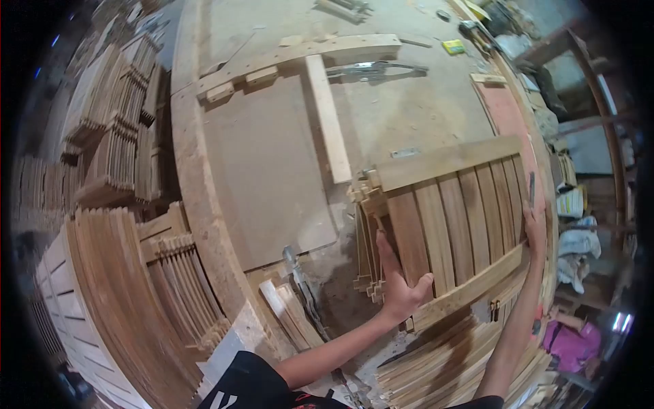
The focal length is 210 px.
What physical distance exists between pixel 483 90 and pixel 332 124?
720 mm

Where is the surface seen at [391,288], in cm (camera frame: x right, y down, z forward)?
(10.1, 14.0, 32.7)

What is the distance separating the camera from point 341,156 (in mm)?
520

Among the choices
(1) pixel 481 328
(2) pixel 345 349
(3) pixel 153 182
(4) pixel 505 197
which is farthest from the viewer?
(3) pixel 153 182

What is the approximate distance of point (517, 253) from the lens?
0.338m

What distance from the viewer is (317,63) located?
51.3cm

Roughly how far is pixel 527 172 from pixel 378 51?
2.677ft

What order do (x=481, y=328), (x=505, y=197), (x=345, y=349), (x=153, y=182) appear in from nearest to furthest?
(x=345, y=349), (x=505, y=197), (x=481, y=328), (x=153, y=182)

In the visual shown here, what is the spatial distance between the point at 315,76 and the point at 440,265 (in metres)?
0.568

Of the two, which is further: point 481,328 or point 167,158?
point 167,158

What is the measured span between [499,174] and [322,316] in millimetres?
585

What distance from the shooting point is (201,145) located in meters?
0.481

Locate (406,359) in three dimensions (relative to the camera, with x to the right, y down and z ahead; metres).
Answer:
(0.257, 0.534, 0.556)

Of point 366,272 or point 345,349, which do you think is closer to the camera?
point 345,349

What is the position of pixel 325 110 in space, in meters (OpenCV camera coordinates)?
(-0.018, -0.252, 0.514)

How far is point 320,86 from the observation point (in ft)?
1.705

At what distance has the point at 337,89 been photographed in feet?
1.871

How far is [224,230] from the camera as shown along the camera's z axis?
49.7cm

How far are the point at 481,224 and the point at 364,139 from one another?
38.7cm

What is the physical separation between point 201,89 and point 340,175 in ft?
1.654

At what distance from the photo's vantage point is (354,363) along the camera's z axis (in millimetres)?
564

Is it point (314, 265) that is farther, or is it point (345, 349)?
point (314, 265)

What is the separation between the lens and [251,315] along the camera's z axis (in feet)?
1.590
